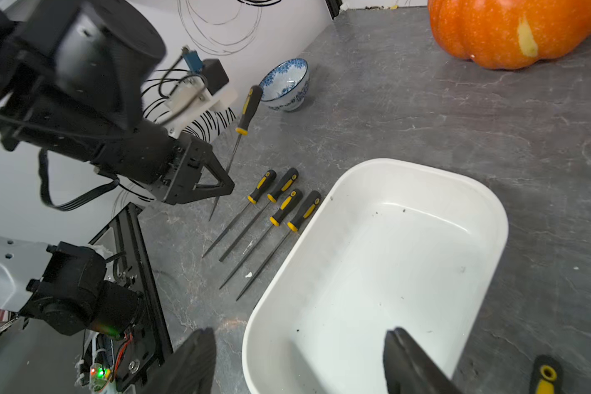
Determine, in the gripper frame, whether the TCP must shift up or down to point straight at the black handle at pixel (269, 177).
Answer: The gripper should go down.
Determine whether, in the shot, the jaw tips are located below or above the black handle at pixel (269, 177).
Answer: The jaw tips appear below the black handle at pixel (269, 177) in the shot.
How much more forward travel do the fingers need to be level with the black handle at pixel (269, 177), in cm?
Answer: 36 centimetres from the fingertips.
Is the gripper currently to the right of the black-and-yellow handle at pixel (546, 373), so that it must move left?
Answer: no
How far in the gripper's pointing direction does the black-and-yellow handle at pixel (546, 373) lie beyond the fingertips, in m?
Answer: Close to 0.06 metres.
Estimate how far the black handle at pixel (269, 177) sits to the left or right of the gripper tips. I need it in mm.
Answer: It's 53 millimetres left.
